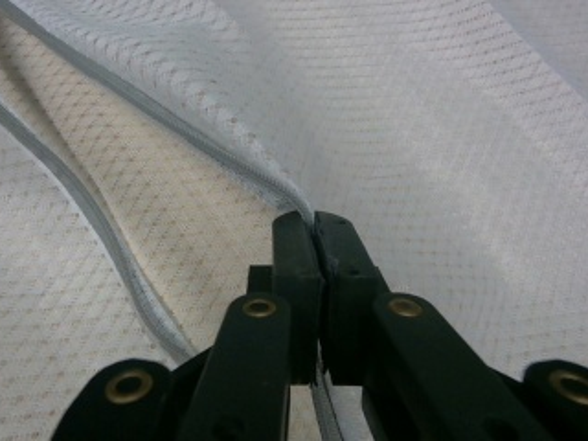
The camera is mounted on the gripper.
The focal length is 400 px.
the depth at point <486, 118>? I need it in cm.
20.2
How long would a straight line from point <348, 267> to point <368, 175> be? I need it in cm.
11.1
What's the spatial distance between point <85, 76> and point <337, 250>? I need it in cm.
14.6
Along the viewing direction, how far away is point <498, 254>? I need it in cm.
18.3
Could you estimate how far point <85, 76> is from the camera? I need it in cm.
16.9
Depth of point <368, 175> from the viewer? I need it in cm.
18.6
